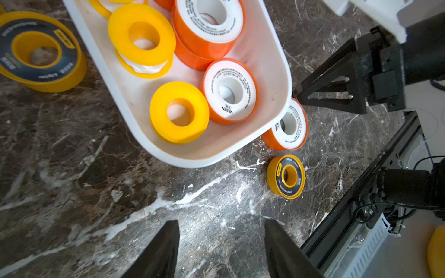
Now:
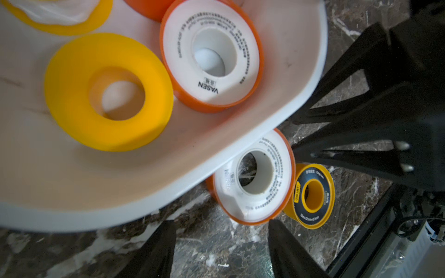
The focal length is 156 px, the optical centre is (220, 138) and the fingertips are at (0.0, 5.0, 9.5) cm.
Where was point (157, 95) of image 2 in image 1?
[200, 113]
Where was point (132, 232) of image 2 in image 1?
[176, 197]
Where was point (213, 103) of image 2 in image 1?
[230, 119]
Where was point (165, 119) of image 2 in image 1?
[205, 126]
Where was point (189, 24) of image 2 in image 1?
[217, 74]
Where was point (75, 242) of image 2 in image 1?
[145, 199]
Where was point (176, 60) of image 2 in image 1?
[210, 95]
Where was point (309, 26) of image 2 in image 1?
[282, 80]
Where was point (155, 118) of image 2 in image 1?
[200, 125]
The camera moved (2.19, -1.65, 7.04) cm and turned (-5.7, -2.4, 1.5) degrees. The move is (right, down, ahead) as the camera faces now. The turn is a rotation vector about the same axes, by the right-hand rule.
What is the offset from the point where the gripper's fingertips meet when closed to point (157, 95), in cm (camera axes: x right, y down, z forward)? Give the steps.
Same point in image 1: (200, 113)
Lens distortion: small
With the camera's turn undone = (200, 113) rotated by (5.7, 2.4, -1.5) degrees = (205, 97)
Disparity in x = 205 - 157 = 48 px
Pixels from centre = 205 - 220 = -15 px
Depth = (focal length * move right - pixels from centre * move ahead) / disparity = (156 * 2.19 - (-15) * 7.04) / 48 = (341.64 - (-105.6)) / 48 = 447.24 / 48 = 9.3 cm
Right of the camera ~ -3.8 cm
Down from the camera ~ -2.4 cm
From the fingertips = (right, down, depth) - fingertips = (-3.8, -2.4, 9.3) - (0.0, 5.0, 9.5) = (-3.8, -7.4, -0.2) cm
Between the fingers? no
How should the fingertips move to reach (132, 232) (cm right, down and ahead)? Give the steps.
Same point in image 1: (176, 197)
Lens distortion: small
With the camera's turn undone = (176, 197) rotated by (5.7, 2.4, -1.5) degrees = (186, 180)
Disparity in x = 186 - 132 = 54 px
Pixels from centre = 186 - 220 = -34 px
Depth = (focal length * move right - pixels from centre * move ahead) / disparity = (156 * 2.19 - (-34) * 7.04) / 54 = (341.64 - (-239.36)) / 54 = 581 / 54 = 10.8 cm
Right of the camera ~ -6.1 cm
Down from the camera ~ 6.1 cm
From the fingertips = (right, down, depth) - fingertips = (-6.1, 6.1, 10.8) - (0.0, 5.0, 9.5) = (-6.1, 1.1, 1.3) cm
Between the fingers? no
